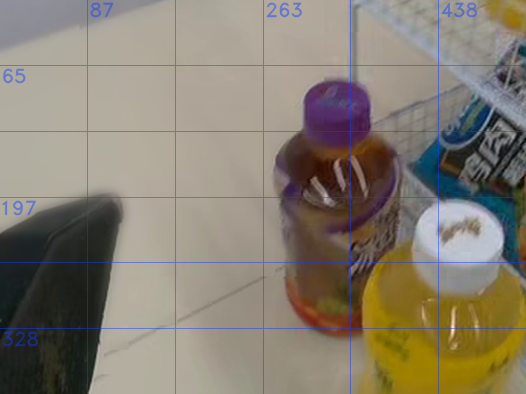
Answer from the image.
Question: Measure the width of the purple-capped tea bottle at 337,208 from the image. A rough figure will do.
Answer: about 0.06 m

